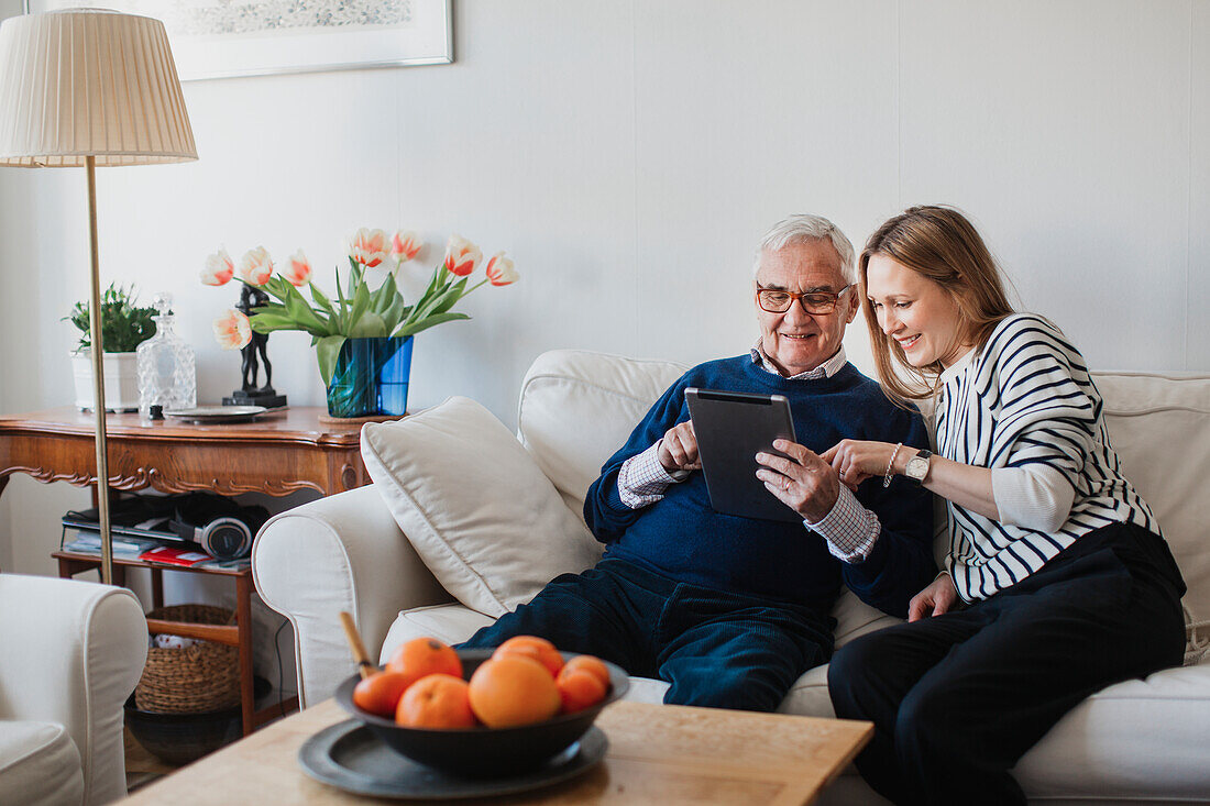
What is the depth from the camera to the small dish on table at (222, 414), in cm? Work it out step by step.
Edge pixels: (165, 413), (265, 413)
Actual size across the view ≈ 23.1 cm
Apparent size = 265 - 165 = 100 px
Focal length ≈ 1100 px
Distance = focal length · actual size / apparent size = 1100 · 23.1 / 100 = 254.1 cm
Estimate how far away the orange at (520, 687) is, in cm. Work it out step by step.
Edge pixels: (468, 691), (559, 691)
Actual size across the view ≈ 8.0 cm
Apparent size = 559 - 468 = 91 px
Distance = focal length · actual size / apparent size = 1100 · 8.0 / 91 = 96.7 cm
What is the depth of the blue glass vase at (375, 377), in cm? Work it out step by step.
Edge pixels: (327, 387), (408, 387)
Actual size across the view ≈ 18.3 cm
Apparent size = 408 - 327 = 81 px
Distance = focal length · actual size / apparent size = 1100 · 18.3 / 81 = 248.5 cm
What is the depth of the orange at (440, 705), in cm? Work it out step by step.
Edge pixels: (394, 718), (475, 718)
Actual size across the view ≈ 7.2 cm
Apparent size = 475 - 394 = 81 px
Distance = focal length · actual size / apparent size = 1100 · 7.2 / 81 = 97.8 cm
